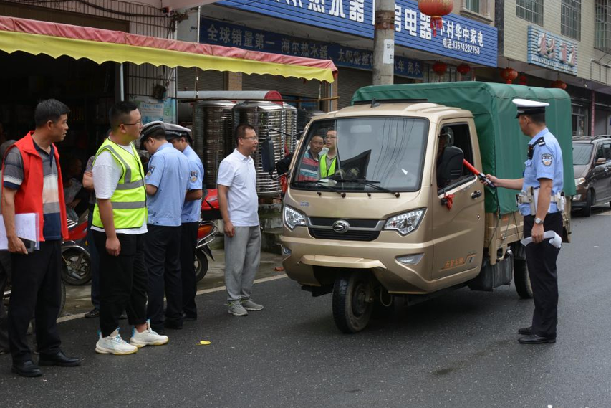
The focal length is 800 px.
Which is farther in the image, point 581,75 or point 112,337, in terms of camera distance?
point 581,75

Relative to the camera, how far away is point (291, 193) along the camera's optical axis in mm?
7222

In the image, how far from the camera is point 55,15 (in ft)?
36.0

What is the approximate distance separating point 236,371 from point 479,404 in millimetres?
1760

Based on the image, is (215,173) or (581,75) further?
(581,75)

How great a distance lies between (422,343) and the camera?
6.62 metres

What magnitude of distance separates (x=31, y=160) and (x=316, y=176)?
9.88 ft

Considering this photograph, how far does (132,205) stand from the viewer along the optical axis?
20.0 ft

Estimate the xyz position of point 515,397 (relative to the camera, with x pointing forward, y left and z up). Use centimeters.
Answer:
(522, -137, -127)

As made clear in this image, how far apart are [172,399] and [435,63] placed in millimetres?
18691

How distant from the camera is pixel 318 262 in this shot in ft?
21.9

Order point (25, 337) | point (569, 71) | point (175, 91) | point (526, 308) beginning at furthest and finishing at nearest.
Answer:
point (569, 71)
point (175, 91)
point (526, 308)
point (25, 337)

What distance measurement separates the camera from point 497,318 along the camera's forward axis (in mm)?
7570

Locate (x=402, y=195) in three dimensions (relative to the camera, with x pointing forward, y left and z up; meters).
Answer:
(6.68, -0.81, 0.07)

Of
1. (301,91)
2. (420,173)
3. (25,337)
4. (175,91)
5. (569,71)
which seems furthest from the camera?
(569,71)

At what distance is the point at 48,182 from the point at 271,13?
31.8 ft

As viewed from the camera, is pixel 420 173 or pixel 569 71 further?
pixel 569 71

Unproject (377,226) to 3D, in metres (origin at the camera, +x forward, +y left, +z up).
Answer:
(6.59, -0.60, -0.19)

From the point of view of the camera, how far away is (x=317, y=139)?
7.71m

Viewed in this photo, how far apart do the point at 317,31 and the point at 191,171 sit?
10622 millimetres

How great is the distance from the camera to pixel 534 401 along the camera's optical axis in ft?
16.8

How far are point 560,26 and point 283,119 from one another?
20117 millimetres

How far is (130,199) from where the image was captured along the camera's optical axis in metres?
6.07
